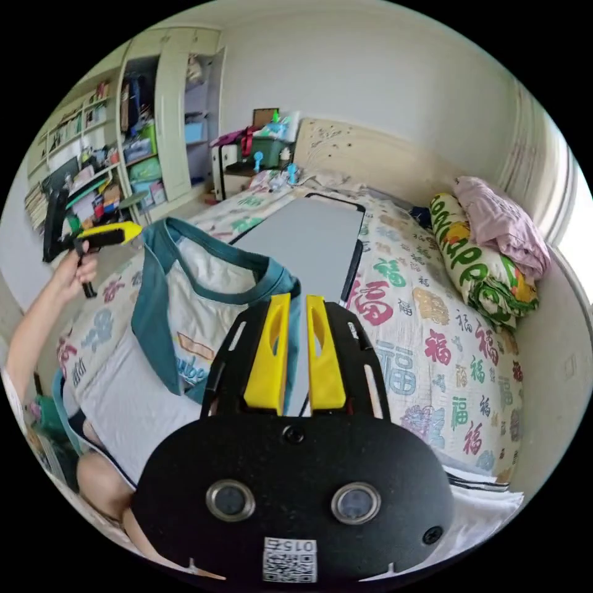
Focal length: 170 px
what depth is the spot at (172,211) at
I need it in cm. 172.0
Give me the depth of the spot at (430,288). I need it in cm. 61.1
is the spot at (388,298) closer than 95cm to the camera Yes.
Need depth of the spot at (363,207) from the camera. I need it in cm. 101.7
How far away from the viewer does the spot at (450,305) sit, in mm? 566
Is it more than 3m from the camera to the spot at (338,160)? No.
